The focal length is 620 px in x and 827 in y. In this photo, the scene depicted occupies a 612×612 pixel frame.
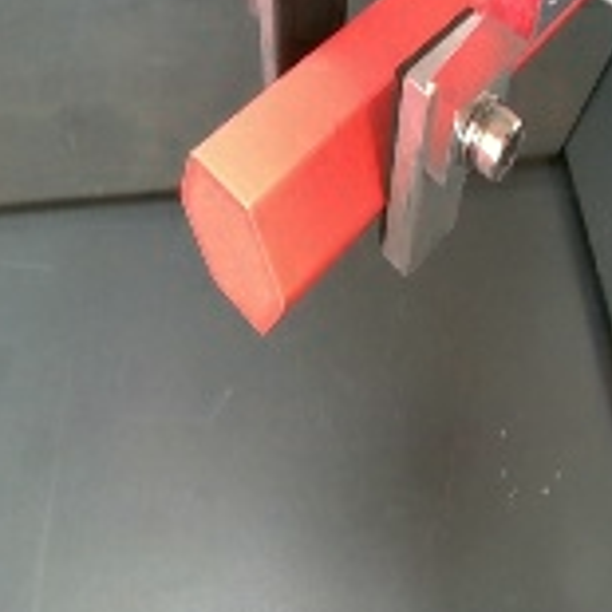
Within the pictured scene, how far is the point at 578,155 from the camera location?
0.304 metres

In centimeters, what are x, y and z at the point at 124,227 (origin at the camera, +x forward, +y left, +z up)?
(32.6, 9.5, 3.1)

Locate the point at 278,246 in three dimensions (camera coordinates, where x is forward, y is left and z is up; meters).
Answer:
(0.118, 0.005, 0.008)

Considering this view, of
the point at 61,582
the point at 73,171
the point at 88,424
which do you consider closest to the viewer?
the point at 61,582

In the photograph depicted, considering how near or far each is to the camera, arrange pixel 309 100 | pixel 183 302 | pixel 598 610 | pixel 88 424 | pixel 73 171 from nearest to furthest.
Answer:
pixel 309 100, pixel 598 610, pixel 88 424, pixel 183 302, pixel 73 171

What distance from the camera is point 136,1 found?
1.003 feet

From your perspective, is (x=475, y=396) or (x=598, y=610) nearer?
(x=598, y=610)

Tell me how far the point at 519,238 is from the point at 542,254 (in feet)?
0.042

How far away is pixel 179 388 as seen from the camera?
0.926ft

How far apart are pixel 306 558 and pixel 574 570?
10.3cm

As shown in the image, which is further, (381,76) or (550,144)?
(550,144)

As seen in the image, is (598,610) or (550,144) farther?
(550,144)

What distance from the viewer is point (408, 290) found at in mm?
295

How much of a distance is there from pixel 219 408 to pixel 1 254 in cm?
14.1

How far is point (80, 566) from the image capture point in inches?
9.89

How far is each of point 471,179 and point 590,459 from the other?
0.401 feet

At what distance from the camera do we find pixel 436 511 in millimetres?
249

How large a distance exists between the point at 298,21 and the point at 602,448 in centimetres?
19.4

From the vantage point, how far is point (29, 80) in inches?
12.43

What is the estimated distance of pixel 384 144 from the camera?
13.0 cm

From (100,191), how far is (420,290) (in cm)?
17.0

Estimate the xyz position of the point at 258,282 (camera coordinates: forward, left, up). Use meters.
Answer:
(0.124, 0.009, 0.004)

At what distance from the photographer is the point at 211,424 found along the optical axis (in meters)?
0.274
